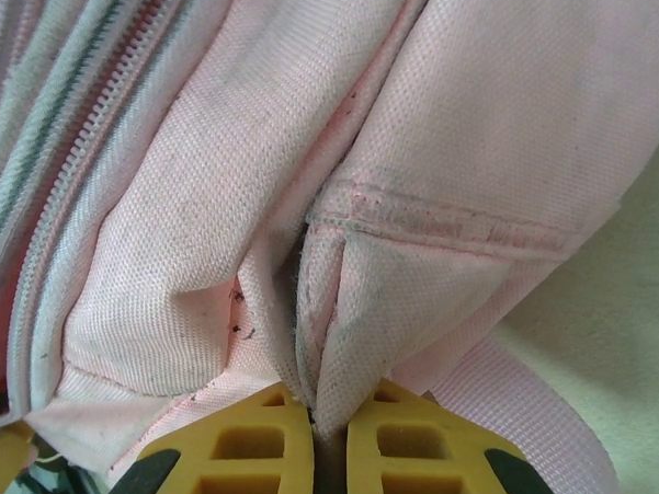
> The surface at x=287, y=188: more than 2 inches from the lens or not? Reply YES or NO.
YES
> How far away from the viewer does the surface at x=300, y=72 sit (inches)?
2.8 inches
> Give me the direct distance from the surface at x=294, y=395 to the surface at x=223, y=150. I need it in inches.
1.9 inches
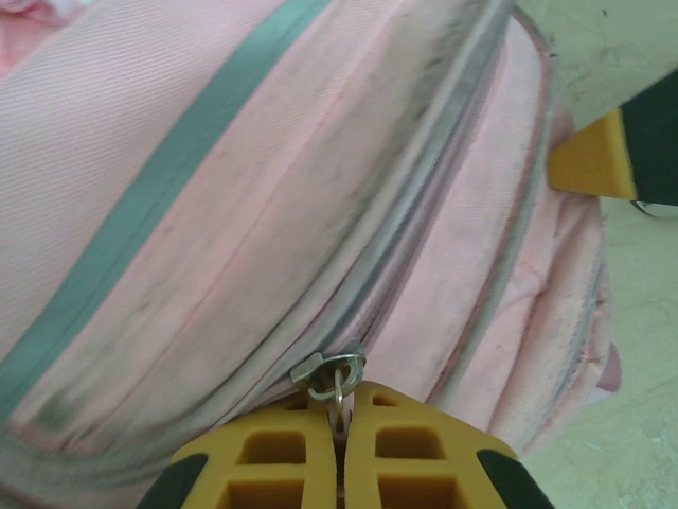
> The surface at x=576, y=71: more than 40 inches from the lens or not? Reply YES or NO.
NO
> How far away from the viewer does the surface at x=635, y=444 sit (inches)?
9.1 inches
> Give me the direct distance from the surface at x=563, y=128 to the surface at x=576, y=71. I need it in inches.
10.7 inches
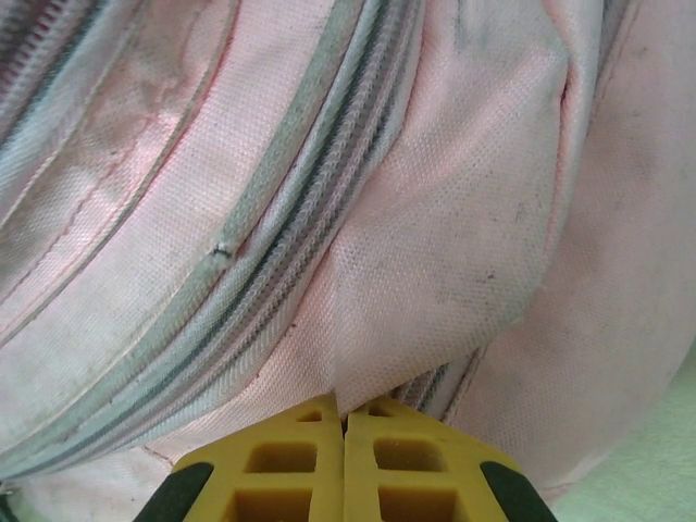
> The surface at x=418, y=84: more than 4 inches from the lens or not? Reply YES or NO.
NO
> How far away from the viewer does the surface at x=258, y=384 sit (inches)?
3.6 inches
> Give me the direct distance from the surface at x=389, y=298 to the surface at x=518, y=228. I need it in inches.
1.1 inches
